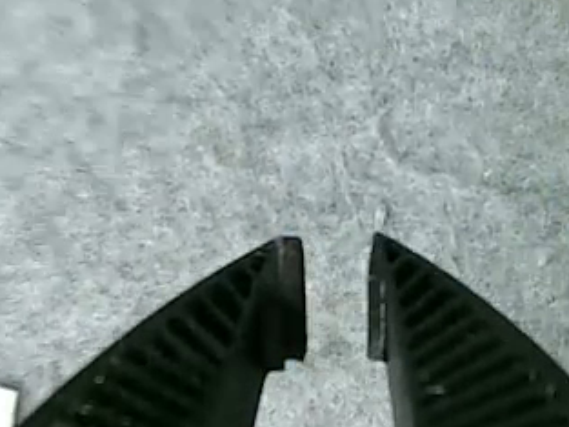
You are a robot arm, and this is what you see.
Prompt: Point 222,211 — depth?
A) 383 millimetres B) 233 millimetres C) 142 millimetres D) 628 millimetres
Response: B

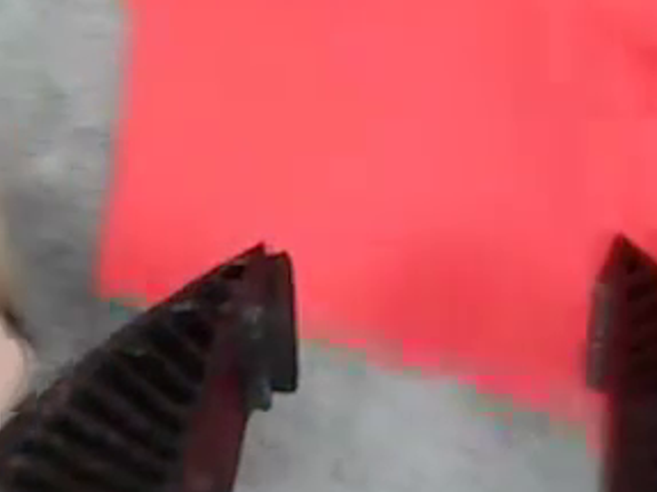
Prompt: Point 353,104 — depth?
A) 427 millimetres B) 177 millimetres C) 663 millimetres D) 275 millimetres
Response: B

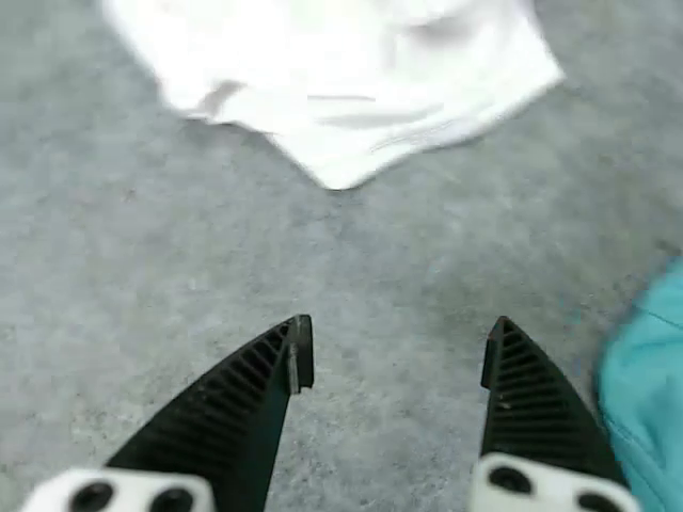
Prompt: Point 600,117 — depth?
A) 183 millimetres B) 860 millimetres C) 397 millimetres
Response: A

